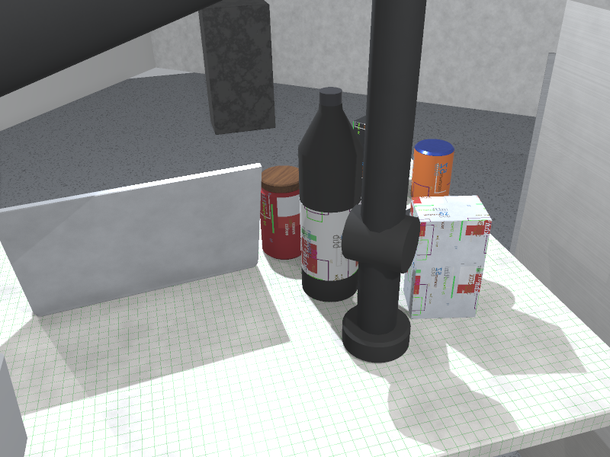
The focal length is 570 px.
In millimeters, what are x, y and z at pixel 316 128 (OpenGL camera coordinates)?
(14, 130, -744)

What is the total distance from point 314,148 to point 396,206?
153mm

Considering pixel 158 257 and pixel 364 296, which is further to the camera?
pixel 158 257

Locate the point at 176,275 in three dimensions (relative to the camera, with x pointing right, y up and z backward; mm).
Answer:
(-199, -73, -887)

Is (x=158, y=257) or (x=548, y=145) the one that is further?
(x=548, y=145)

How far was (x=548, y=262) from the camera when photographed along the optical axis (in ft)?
4.646

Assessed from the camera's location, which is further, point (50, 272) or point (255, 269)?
point (255, 269)

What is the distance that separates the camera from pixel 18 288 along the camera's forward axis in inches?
35.68

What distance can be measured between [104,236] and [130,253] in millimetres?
52

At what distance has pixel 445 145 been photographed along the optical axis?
107.9cm

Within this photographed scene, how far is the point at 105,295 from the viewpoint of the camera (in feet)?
2.830

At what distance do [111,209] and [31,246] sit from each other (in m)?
0.114

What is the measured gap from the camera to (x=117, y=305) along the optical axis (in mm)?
863

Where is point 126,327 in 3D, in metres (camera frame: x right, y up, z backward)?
(-0.255, -0.142, -0.821)

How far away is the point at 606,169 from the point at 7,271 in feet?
3.789

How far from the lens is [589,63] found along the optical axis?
3.879 ft

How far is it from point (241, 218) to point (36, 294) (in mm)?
306

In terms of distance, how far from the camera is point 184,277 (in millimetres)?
898

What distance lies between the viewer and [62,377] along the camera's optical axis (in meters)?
0.740

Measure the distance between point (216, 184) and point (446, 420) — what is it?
418mm

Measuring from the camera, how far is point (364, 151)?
25.24 inches

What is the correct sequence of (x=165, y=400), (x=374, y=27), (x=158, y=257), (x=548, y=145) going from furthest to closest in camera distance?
1. (x=548, y=145)
2. (x=158, y=257)
3. (x=165, y=400)
4. (x=374, y=27)

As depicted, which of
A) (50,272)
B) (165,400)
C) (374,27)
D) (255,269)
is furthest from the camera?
(255,269)
